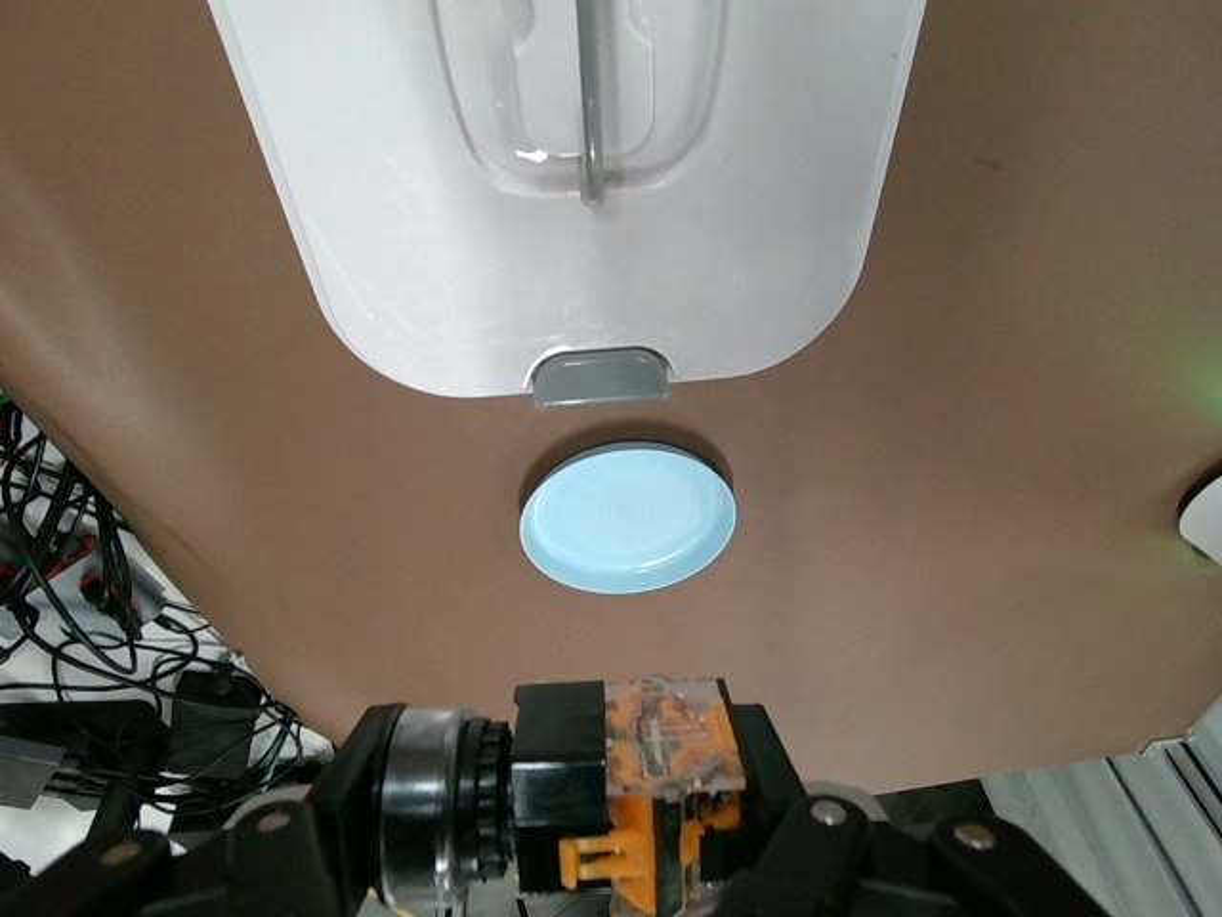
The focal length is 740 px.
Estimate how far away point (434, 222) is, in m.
0.290
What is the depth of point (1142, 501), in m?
0.723
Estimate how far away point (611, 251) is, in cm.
30.6
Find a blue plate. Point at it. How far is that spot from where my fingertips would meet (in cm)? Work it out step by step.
Where the fingertips would meet: pixel (566, 730), depth ~ 16.4 cm
Blue plate: pixel (631, 516), depth ~ 64.8 cm
Ahead = object depth - fingertip depth = 64.8 - 16.4 = 48.4 cm
Right of the fingertips ~ 2.5 cm
Down from the fingertips ~ -1.2 cm
Total distance = sqrt(ahead**2 + right**2 + down**2) = sqrt(48.4**2 + 2.5**2 + (-1.2)**2) = 48.5 cm
